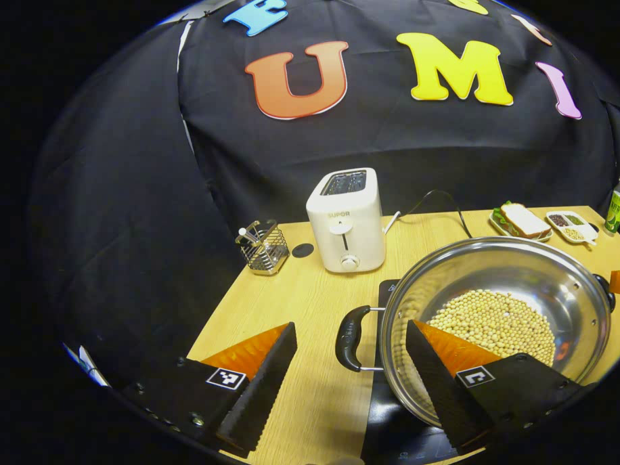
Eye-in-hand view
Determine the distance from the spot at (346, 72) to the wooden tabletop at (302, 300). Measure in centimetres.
61.1 cm

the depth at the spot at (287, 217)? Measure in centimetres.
68.2 cm

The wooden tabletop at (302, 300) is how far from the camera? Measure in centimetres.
35.0 cm

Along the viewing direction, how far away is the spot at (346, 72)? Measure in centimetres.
41.4 cm

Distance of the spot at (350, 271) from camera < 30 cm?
no

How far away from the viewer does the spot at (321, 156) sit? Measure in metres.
0.551 m

